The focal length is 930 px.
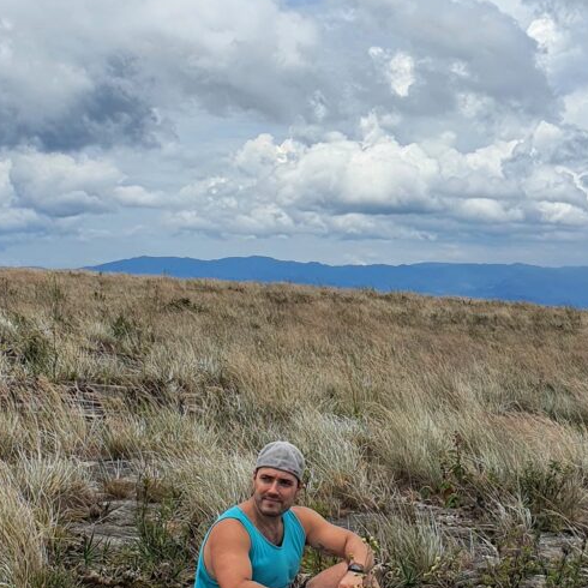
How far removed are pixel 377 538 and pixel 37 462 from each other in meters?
2.48

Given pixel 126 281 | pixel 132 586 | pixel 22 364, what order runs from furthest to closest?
1. pixel 126 281
2. pixel 22 364
3. pixel 132 586

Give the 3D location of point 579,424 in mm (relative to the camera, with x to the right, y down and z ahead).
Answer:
(3497, 1583, 11582)

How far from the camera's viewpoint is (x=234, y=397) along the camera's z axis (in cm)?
1085

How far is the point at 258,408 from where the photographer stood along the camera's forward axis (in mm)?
10493

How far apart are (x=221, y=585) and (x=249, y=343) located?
419 inches

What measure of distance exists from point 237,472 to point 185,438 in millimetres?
1479

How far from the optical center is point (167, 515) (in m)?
6.72

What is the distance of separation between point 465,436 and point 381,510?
216 centimetres

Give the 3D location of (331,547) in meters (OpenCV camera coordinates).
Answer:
(0.20, 1.29, 4.97)

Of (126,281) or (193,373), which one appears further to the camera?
(126,281)

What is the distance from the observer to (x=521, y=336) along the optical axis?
2212cm

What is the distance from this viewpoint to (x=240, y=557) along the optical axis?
4492 millimetres

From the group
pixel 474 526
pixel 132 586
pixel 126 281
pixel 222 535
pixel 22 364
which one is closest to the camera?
pixel 222 535

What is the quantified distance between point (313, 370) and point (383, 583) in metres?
6.82

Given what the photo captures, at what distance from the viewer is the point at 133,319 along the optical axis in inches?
647

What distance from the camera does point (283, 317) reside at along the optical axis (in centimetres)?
2071

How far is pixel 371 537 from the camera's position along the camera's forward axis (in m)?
6.34

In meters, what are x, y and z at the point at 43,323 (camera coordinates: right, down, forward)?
(-3.60, 0.40, 13.83)

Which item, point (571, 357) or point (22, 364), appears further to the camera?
point (571, 357)

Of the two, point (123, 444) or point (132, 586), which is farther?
point (123, 444)

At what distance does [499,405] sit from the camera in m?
12.5

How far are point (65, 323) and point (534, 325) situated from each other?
48.6 feet
